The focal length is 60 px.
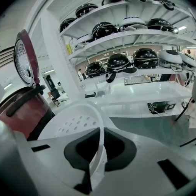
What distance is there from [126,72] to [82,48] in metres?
0.587

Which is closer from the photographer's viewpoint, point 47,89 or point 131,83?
point 131,83

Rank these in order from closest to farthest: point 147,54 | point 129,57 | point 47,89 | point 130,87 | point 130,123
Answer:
1. point 147,54
2. point 130,123
3. point 130,87
4. point 47,89
5. point 129,57

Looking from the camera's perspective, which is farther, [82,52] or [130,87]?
[130,87]

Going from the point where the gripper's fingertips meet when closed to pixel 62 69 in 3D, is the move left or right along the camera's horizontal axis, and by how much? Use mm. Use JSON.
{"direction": "left", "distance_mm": 538}

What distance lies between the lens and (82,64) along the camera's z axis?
5.308 metres

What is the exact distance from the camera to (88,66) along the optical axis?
886 mm

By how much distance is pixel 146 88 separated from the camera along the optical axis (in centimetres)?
85.1

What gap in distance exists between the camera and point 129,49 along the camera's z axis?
3738mm

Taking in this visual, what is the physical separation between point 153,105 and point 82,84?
1.332 metres

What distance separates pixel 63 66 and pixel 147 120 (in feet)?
5.245

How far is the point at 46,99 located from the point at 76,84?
13.167 feet

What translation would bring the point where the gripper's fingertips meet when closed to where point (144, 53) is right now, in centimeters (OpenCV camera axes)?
(52.3, -57.1, 35.3)

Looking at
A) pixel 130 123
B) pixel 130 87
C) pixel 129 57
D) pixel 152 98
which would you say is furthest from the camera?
pixel 129 57

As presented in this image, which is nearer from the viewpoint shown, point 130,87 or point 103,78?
point 103,78

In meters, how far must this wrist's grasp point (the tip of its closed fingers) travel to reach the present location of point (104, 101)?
0.839

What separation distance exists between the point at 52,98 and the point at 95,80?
3964 millimetres

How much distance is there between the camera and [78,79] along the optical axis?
2.945 feet

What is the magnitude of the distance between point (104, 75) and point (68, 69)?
1.861 feet

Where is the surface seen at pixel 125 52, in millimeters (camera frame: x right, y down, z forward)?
(2366, -3988, 4005)

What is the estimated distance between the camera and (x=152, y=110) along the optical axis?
839 millimetres

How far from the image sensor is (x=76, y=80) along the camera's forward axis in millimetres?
908

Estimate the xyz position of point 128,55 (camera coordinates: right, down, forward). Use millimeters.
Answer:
(2633, -3764, 4088)

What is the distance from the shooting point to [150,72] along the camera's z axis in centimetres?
47.6

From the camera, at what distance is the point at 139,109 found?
104.8 centimetres

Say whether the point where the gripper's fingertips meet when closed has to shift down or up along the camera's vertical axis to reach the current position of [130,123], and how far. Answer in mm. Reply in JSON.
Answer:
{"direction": "down", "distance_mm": 369}

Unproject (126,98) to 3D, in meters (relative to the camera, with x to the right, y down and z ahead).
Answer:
(0.441, 0.002, 0.839)
